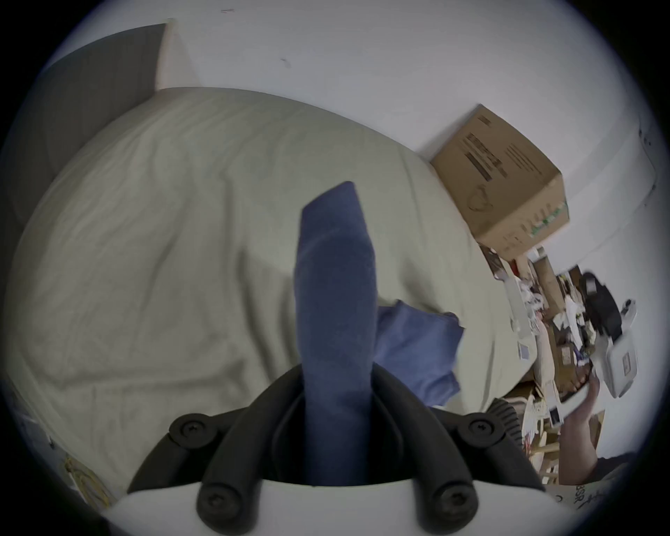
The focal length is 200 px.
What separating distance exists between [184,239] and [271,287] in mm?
140

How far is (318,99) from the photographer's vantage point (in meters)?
0.667

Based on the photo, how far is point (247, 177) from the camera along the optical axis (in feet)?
1.018

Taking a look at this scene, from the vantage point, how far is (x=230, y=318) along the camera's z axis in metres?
0.204

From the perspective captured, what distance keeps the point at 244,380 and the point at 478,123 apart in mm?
1292

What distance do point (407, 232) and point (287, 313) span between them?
0.339 meters

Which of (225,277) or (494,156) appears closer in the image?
(225,277)

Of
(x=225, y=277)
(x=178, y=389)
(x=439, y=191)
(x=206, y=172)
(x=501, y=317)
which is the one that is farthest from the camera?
(x=439, y=191)

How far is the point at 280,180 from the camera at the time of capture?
1.116 ft

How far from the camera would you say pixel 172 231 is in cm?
21.1

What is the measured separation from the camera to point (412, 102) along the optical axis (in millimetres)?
677

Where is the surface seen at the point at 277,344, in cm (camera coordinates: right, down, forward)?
(-6.7, 8.9, 21.5)

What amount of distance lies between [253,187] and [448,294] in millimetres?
468

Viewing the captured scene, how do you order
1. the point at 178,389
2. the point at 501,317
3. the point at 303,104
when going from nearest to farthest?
1. the point at 178,389
2. the point at 501,317
3. the point at 303,104

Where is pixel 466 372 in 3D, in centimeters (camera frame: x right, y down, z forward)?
(28.5, 22.6, 33.4)

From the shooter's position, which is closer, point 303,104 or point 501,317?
point 501,317

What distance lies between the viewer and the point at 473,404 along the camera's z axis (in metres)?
0.299

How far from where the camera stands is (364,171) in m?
0.498

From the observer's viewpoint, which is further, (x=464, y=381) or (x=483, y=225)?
(x=483, y=225)

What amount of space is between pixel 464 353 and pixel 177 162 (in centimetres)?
70.6

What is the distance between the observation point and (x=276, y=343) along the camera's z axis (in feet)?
0.707

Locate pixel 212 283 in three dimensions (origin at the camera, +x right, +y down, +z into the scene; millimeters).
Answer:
(-149, 18, 212)

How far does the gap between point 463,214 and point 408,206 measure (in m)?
0.469
